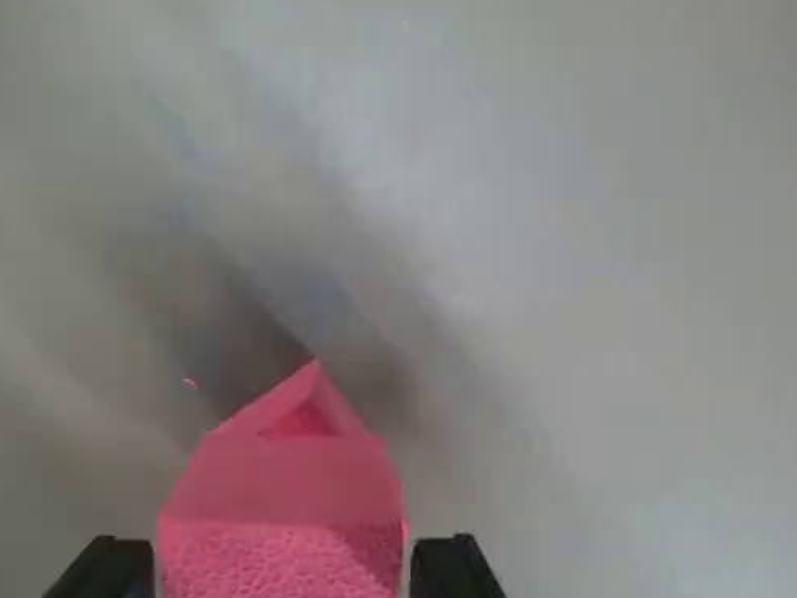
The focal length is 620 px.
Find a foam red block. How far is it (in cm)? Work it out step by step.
Location: (283, 519)
Opposite edges: (157, 541), (402, 546)
Size in pixels = sqrt((402 - 157)^2 + (546 - 541)^2) = 245 px
Physical size: about 5.9 cm
Distance = focal length * physical size / size in pixels = 620 * 5.9 / 245 = 14.9 cm
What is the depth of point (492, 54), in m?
0.233
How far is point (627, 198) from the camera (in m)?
0.244
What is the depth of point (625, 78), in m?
0.234
